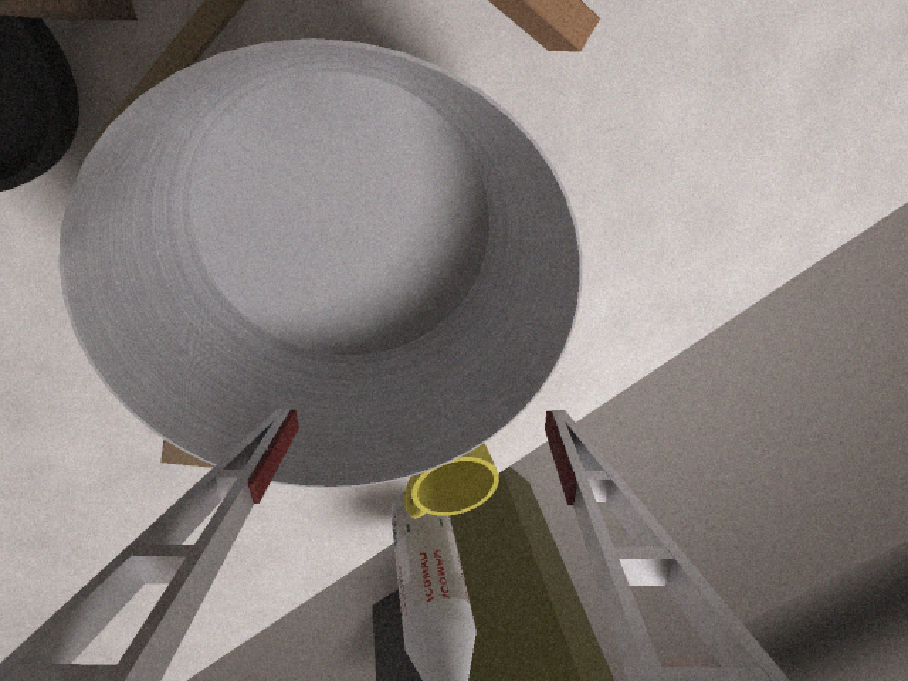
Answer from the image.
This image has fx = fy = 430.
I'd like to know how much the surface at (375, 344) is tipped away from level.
About 1°

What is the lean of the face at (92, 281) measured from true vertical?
About 1°

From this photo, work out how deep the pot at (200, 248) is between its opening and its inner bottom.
About 0.117 metres

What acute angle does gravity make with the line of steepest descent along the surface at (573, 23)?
About 90°

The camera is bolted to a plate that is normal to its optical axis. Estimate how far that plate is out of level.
About 36°

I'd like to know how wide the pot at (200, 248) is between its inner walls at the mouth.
About 0.217 metres

